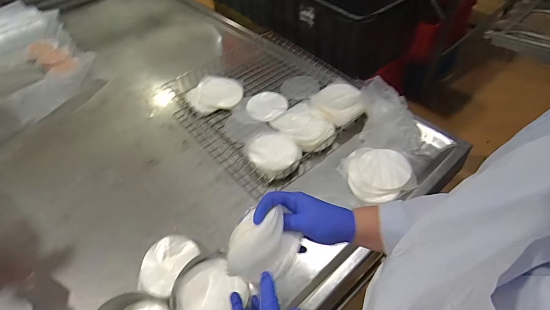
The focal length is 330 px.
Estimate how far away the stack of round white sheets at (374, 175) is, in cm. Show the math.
Endpoints: (342, 173), (413, 173)
True span ≈ 17.5 cm
Span in pixels = 413 - 342 = 71 px
Depth = focal length * true span / span in pixels = 330 * 17.5 / 71 = 81.3 cm
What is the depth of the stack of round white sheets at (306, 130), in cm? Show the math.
Endpoints: (286, 111), (329, 145)
True span ≈ 15.0 cm
Span in pixels = sqrt((329 - 286)^2 + (145 - 111)^2) = 55 px
Depth = focal length * true span / span in pixels = 330 * 15.0 / 55 = 90.0 cm
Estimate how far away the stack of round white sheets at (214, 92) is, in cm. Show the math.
Endpoints: (185, 94), (243, 94)
True span ≈ 18.1 cm
Span in pixels = 243 - 185 = 58 px
Depth = focal length * true span / span in pixels = 330 * 18.1 / 58 = 103.0 cm
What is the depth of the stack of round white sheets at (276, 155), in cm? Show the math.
Endpoints: (251, 139), (282, 177)
True span ≈ 12.7 cm
Span in pixels = sqrt((282 - 251)^2 + (177 - 139)^2) = 49 px
Depth = focal length * true span / span in pixels = 330 * 12.7 / 49 = 85.5 cm
